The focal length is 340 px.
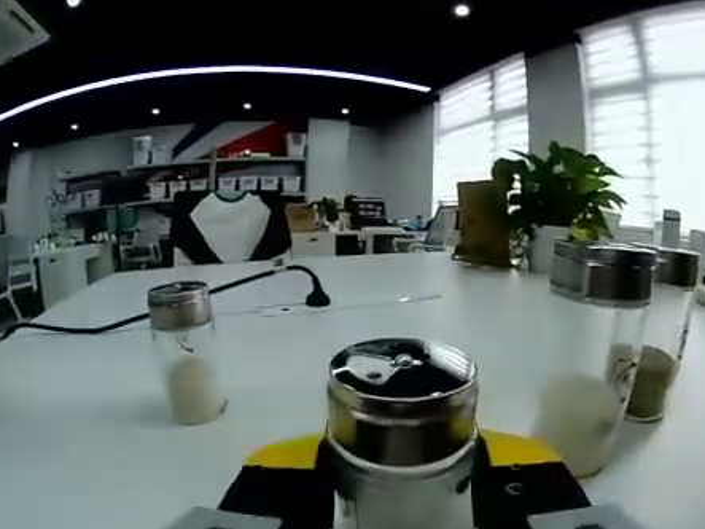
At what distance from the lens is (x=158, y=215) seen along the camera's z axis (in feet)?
14.37

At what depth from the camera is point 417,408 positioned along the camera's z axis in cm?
7.1

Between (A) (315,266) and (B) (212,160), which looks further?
(B) (212,160)

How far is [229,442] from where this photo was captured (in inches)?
6.85

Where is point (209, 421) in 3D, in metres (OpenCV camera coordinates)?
(-0.101, 0.102, 0.193)

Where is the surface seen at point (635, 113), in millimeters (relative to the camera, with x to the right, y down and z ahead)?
(1968, -1166, 1580)

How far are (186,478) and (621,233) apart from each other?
8.622 feet

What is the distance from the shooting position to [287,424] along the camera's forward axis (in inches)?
7.70

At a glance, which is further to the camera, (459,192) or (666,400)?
(459,192)

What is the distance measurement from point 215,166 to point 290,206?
2330 mm

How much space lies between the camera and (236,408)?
21.2cm

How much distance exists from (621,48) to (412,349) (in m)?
3.01

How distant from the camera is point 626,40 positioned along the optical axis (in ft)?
4.83

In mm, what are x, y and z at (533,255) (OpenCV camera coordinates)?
(469, -29, 780)

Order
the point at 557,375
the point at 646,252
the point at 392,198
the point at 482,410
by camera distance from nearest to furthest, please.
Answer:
the point at 646,252
the point at 557,375
the point at 482,410
the point at 392,198

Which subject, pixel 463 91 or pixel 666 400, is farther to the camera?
pixel 463 91

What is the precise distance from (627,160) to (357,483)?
2689 mm

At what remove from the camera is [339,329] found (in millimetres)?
386

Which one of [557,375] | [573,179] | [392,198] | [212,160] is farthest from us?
[392,198]

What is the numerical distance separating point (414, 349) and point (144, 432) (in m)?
0.20

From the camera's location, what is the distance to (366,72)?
3529 millimetres

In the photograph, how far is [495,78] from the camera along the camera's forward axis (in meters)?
3.04

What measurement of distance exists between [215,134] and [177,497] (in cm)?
560.2
